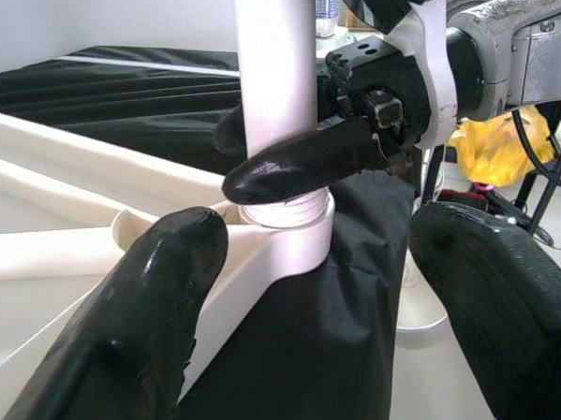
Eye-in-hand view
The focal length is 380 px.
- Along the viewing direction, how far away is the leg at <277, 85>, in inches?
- 6.5 in
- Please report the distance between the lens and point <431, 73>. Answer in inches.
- 6.5 in
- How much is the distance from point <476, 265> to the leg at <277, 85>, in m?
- 0.118 m
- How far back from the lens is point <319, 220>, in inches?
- 9.3 in
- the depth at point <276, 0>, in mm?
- 152 mm
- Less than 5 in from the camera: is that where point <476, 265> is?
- Yes
